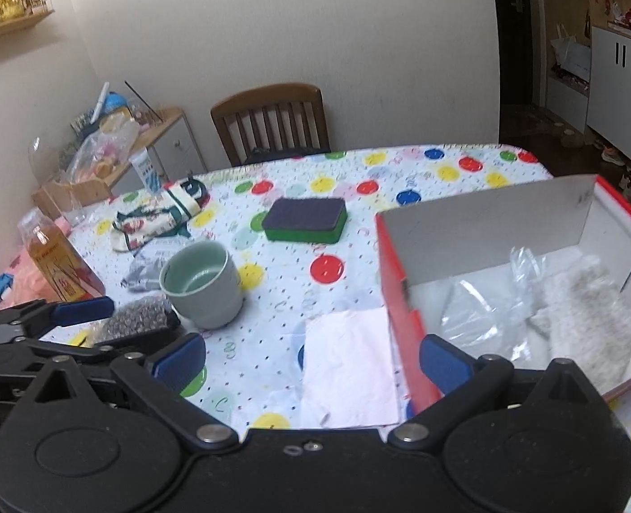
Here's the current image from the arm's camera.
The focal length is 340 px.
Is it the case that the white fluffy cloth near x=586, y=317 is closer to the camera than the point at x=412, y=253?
yes
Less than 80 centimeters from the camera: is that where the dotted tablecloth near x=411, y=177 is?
yes
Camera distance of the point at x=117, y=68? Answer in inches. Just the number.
39.9
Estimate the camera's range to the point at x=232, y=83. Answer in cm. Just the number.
109.4
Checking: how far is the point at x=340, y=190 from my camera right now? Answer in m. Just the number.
0.514
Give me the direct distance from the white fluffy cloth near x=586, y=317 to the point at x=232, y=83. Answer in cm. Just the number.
124.4
